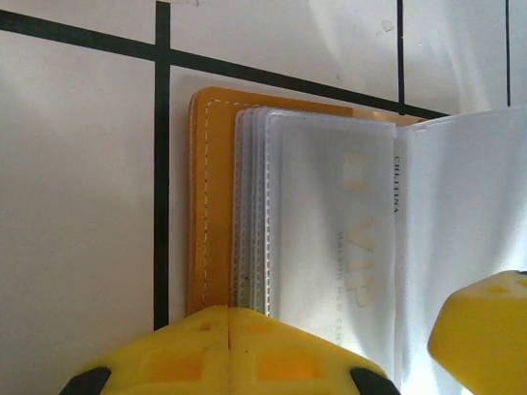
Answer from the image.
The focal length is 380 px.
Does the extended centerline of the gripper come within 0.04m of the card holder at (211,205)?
Yep

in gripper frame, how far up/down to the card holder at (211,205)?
Up by 0.03m

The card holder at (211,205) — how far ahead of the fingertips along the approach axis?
0.01m

